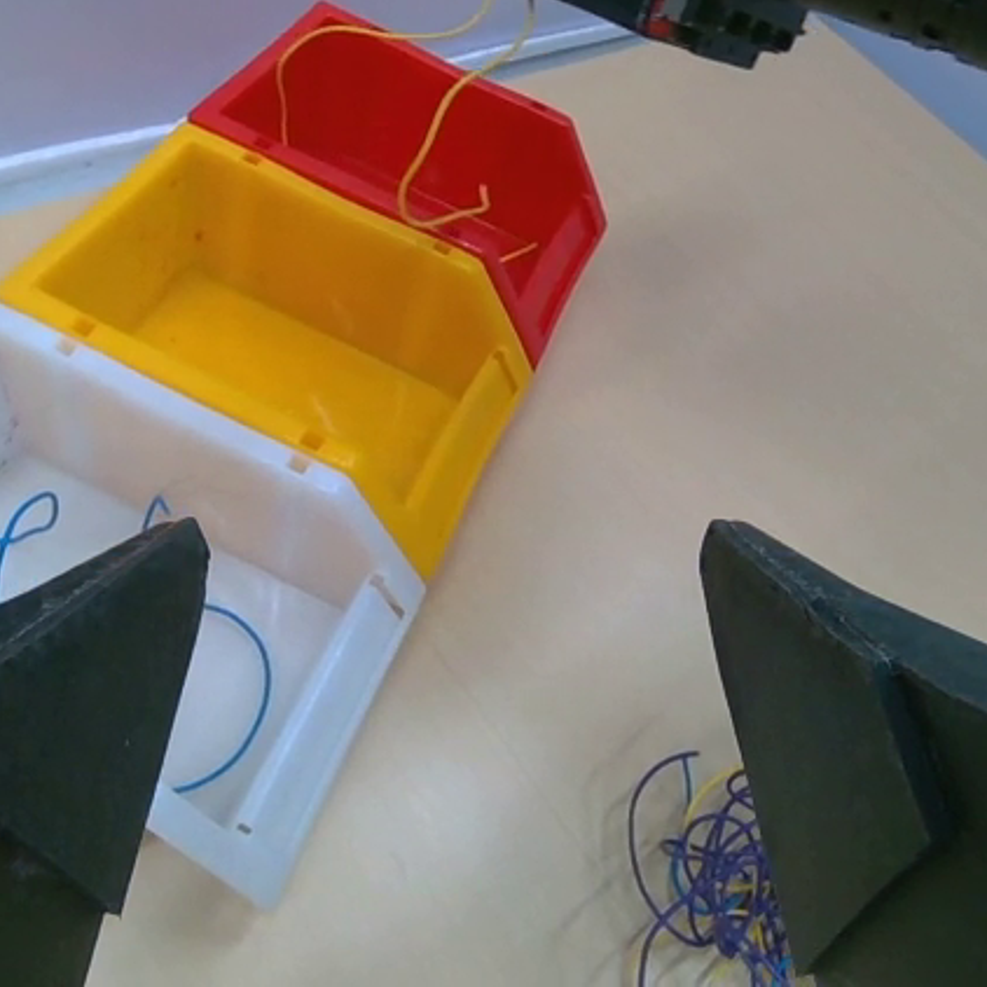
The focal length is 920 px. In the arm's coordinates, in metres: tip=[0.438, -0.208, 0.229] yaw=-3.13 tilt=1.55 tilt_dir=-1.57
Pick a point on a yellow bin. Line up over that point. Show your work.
Yellow bin: at (354, 337)
Where the gripper would land: (326, 853)
Offset right in the image ≈ -0.010 m (measured in the arm's xy plane; from this camera angle, the point appears right of the landing spot)
Offset up in the image ≈ 0.221 m
Image right, in the arm's axes = (cos(yaw), sin(yaw)) = (cos(-3.13), sin(-3.13)) = (-1.000, -0.012)
Image up, in the arm's axes = (-sin(yaw), cos(yaw)) = (0.012, -1.000)
Move = offset right * image right + offset up * image up = -0.010 * (-1.000, -0.012) + 0.221 * (0.012, -1.000) = (0.013, -0.221) m
New position = tip + move = (0.438, -0.208) + (0.013, -0.221) = (0.451, -0.429) m
Length of the move = sqrt(0.013^2 + (-0.221)^2) = 0.221 m
Already lined up (within 0.02 m)? 0.221 >= 0.02, so no
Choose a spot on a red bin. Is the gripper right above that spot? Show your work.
Red bin: at (366, 97)
Where the gripper would land: (326, 853)
Offset right in the image ≈ -0.021 m (measured in the arm's xy plane; from this camera angle, the point appears right of the landing spot)
Offset up in the image ≈ 0.351 m
Image right, in the arm's axes = (cos(yaw), sin(yaw)) = (cos(-3.13), sin(-3.13)) = (-1.000, -0.012)
Image up, in the arm's axes = (-sin(yaw), cos(yaw)) = (0.012, -1.000)
Move = offset right * image right + offset up * image up = -0.021 * (-1.000, -0.012) + 0.351 * (0.012, -1.000) = (0.025, -0.351) m
New position = tip + move = (0.438, -0.208) + (0.025, -0.351) = (0.463, -0.559) m
Length of the move = sqrt(0.025^2 + (-0.351)^2) = 0.352 m
Lined up (within 0.02 m)? 0.352 >= 0.02, so no
